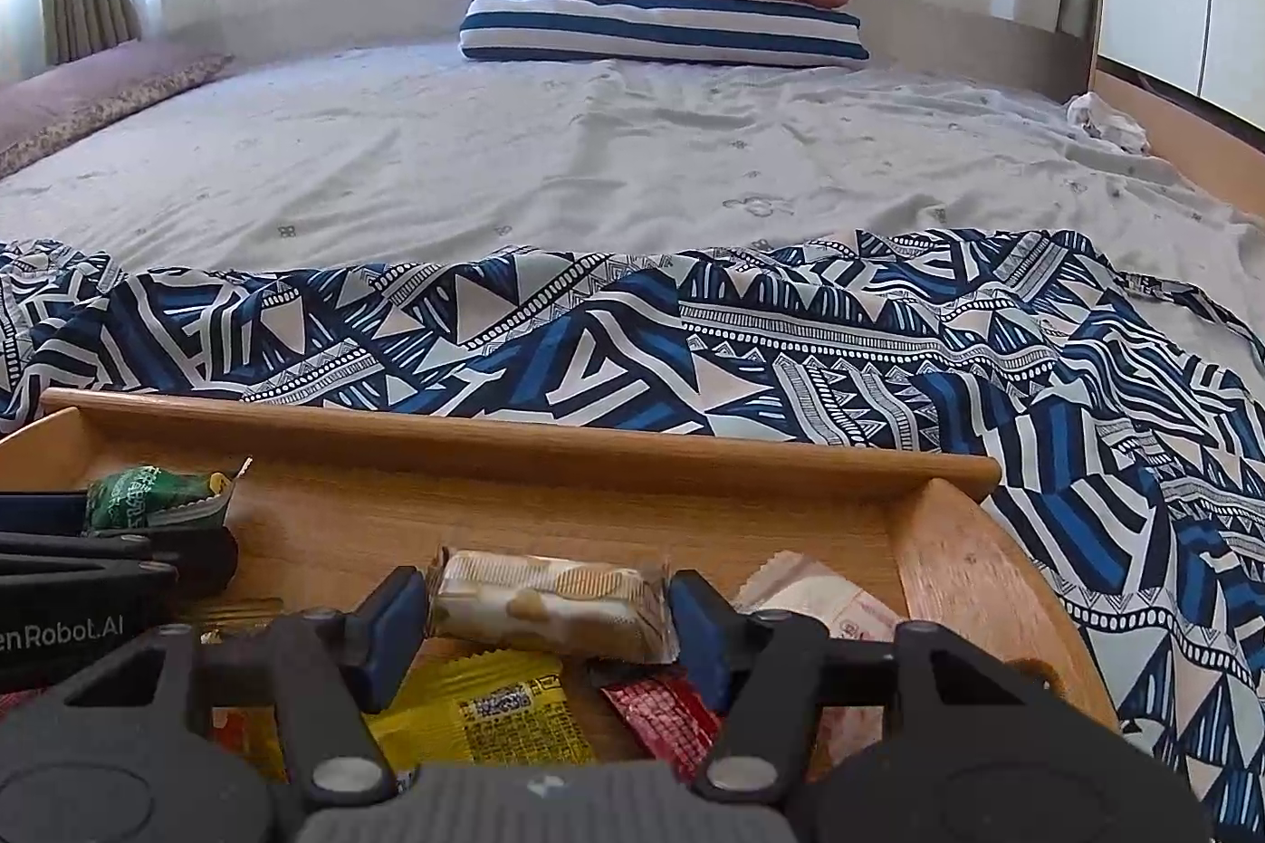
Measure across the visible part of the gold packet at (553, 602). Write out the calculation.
True size ≈ 2.3 cm
Endpoints: (548, 651), (559, 558)
Apparent size = √((559 − 548)² + (651 − 558)²) = 94 px
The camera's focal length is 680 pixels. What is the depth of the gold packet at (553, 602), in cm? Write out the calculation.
Depth = focal length × true size ÷ apparent size = 680 × 2.3 ÷ 94 = 16.6 cm
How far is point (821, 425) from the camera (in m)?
0.239
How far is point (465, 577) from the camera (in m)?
0.161
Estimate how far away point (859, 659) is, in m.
0.081
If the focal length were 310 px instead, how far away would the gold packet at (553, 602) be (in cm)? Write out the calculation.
Depth = focal length × true size ÷ apparent size = 310 × 2.3 ÷ 94 = 7.6 cm
